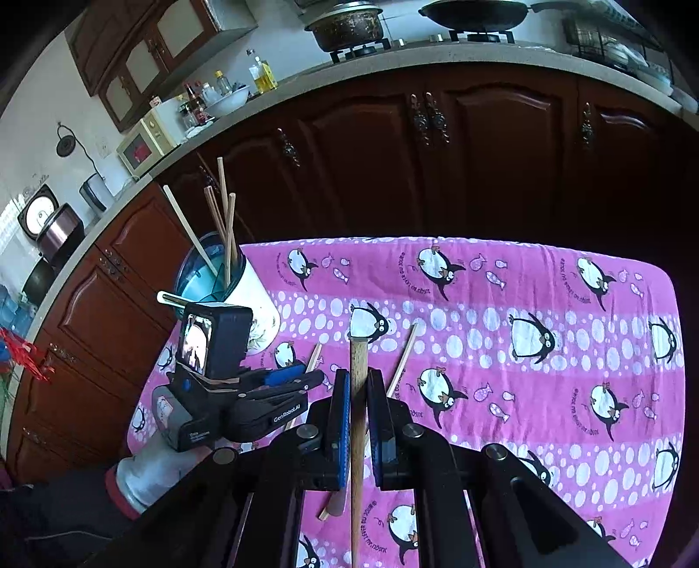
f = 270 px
additional distance pixel (301, 403) beyond pixel (200, 403) = 2.1 inches.
pixel (316, 517) or pixel (226, 396) farther away = Pixel (316, 517).
pixel (258, 233) z distance from camera = 42.2 inches.
depth to pixel (167, 206) = 39.5 inches.
depth to pixel (141, 246) = 36.1 inches.
straight-line distance pixel (316, 517) to pixel (141, 246) = 49.6 inches.
d(pixel (258, 233), pixel (301, 403)) = 39.9 inches.
pixel (226, 396) to pixel (167, 206) dist = 50.4 inches.
